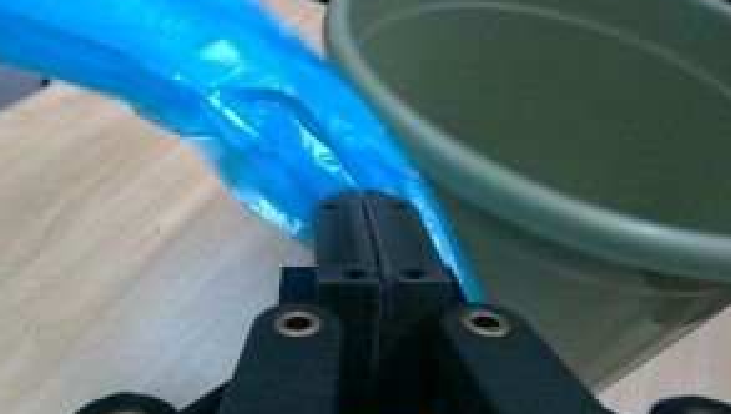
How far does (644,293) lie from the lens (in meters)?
0.170

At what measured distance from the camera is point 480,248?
0.178 meters

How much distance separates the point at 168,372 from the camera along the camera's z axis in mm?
299

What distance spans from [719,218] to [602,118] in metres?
0.082

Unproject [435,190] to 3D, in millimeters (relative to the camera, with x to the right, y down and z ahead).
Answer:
(21, -5, 171)

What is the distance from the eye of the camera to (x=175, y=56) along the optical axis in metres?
0.125

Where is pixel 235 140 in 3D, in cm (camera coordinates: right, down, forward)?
(-3.0, -1.5, 12.3)

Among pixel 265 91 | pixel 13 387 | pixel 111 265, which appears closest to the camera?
pixel 265 91

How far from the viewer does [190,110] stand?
0.409 ft

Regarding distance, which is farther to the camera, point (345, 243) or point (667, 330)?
point (667, 330)

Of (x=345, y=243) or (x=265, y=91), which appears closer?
(x=345, y=243)

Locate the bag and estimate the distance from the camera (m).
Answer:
(193,71), 0.125 m

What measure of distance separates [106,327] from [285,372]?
0.963 ft

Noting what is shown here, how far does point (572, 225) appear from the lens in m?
0.153

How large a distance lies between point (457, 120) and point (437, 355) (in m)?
0.277

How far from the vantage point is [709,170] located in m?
0.287

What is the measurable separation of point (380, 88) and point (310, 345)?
0.122 meters

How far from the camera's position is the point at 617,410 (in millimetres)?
340
